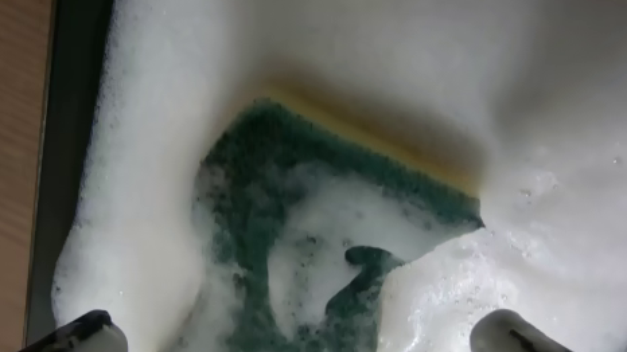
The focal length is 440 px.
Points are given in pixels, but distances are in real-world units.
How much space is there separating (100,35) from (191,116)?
0.105 ft

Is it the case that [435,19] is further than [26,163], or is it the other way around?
[26,163]

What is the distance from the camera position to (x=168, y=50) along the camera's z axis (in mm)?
116

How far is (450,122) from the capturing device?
0.12 meters

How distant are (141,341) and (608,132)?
0.17 meters

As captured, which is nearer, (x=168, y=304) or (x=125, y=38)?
(x=125, y=38)

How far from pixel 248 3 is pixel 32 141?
4.16 inches

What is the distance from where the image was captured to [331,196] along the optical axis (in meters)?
0.11

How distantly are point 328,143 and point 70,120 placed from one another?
0.259 ft

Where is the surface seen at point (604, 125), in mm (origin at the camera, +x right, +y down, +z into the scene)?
(74, -13, 113)

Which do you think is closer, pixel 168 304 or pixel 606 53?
pixel 606 53

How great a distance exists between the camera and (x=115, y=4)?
11.2 centimetres

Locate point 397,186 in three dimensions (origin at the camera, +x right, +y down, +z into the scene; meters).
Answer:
(0.021, 0.003, 0.111)

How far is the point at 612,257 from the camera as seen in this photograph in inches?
5.02

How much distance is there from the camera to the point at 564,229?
126 millimetres

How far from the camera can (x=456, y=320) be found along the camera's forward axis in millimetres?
143

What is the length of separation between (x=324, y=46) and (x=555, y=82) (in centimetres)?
5.8

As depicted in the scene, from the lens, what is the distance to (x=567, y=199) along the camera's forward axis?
0.12 metres

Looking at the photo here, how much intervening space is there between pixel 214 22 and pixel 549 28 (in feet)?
0.27

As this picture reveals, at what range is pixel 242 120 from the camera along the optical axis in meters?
0.12

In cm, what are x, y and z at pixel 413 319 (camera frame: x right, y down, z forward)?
(3.3, 4.8, 14.5)
